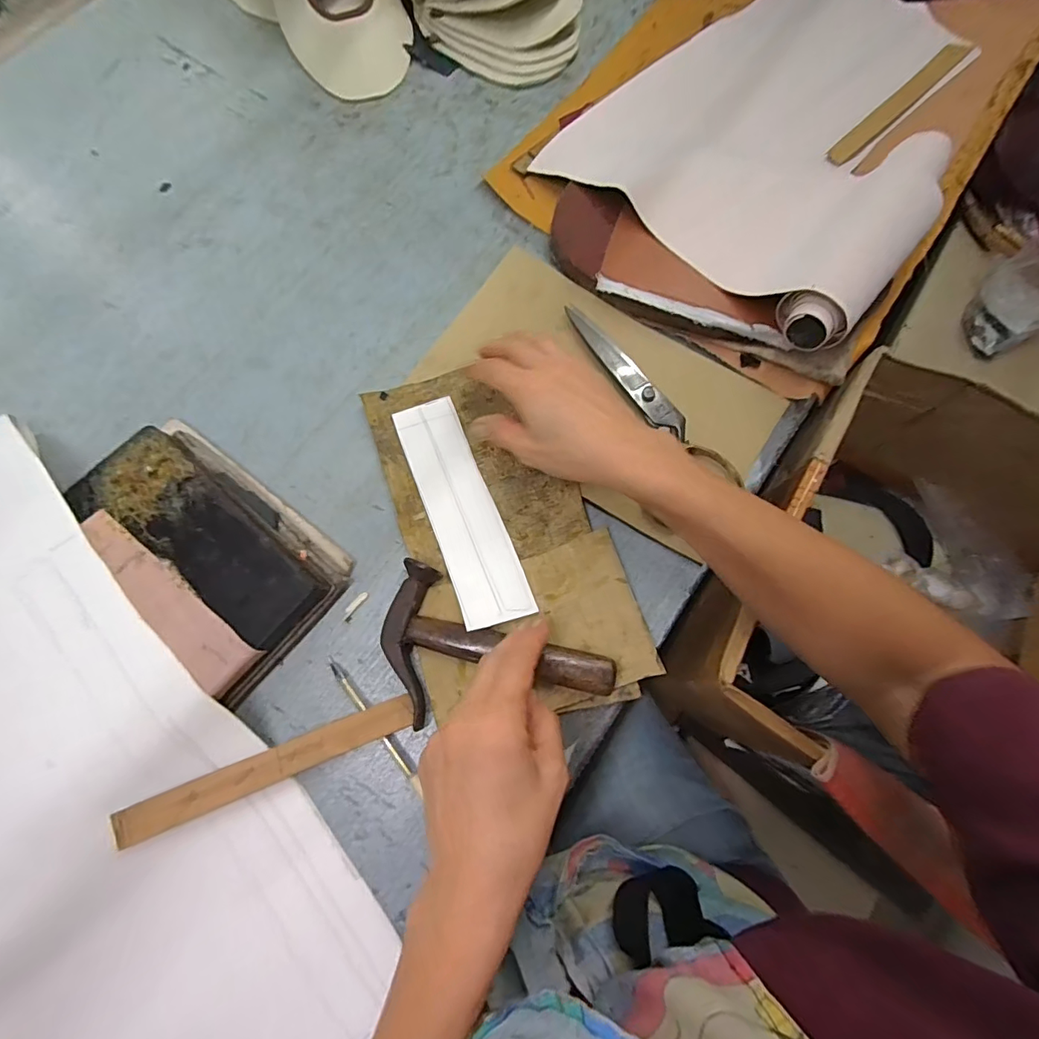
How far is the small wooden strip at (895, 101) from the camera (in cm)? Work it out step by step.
Endpoints: (831, 164), (966, 44)
Actual span ≈ 20.3 cm
Span in the image = √((966 - 831)² + (164 - 44)²) = 181 px
Focal length ≈ 490 px
Distance from the camera = focal length · actual span / span in the image = 490 · 20.3 / 181 = 55.0 cm
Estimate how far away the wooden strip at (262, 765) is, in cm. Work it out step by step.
Endpoints: (114, 834), (412, 704)
Actual span ≈ 22.5 cm
Span in the image = √((412 - 114)² + (834 - 704)²) = 325 px
Distance from the camera = focal length · actual span / span in the image = 490 · 22.5 / 325 = 33.9 cm
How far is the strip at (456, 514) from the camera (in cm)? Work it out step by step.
Endpoints: (424, 402), (502, 624)
Actual span ≈ 19.3 cm
Span in the image = √((502 - 424)² + (624 - 402)²) = 235 px
Distance from the camera = focal length · actual span / span in the image = 490 · 19.3 / 235 = 40.2 cm
